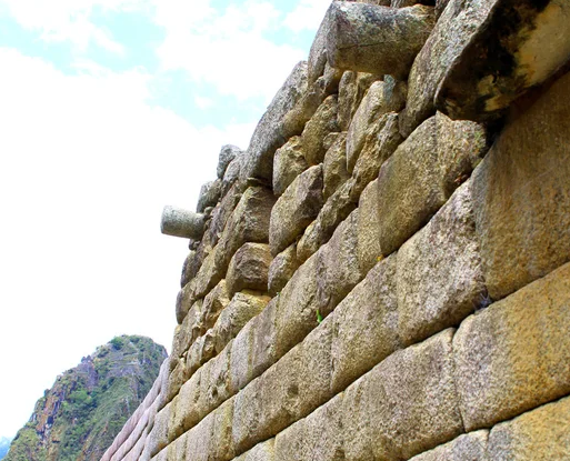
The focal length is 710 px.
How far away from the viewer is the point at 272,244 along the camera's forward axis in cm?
407

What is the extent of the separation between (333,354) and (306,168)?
136 centimetres

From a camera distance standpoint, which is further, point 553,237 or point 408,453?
point 408,453

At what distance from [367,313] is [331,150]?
3.42 feet

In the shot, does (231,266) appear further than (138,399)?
No

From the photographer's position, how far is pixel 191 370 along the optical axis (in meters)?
5.43

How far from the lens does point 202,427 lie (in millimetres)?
4645

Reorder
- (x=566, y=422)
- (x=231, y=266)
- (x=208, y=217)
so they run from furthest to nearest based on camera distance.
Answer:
(x=208, y=217) > (x=231, y=266) > (x=566, y=422)

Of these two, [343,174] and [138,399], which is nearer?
[343,174]

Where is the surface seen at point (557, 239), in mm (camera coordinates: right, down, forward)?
(661, 22, 1733)

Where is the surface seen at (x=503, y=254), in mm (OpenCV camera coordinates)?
(588, 66, 1913)

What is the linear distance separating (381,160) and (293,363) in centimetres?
109

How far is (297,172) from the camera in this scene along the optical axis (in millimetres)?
3947

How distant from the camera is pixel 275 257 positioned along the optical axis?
4052 mm

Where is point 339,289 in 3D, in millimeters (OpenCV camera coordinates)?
(229, 248, 2984)

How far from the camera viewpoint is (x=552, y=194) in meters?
1.77

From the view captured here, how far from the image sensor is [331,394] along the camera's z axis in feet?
9.47

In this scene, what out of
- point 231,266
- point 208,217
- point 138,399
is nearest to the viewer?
point 231,266

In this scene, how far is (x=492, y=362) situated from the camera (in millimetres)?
1859

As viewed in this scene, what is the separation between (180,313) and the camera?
6.24 metres

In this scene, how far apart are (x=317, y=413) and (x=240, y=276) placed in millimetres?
1679

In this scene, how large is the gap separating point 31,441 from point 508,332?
36.7 m

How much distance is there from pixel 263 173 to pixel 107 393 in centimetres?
3163
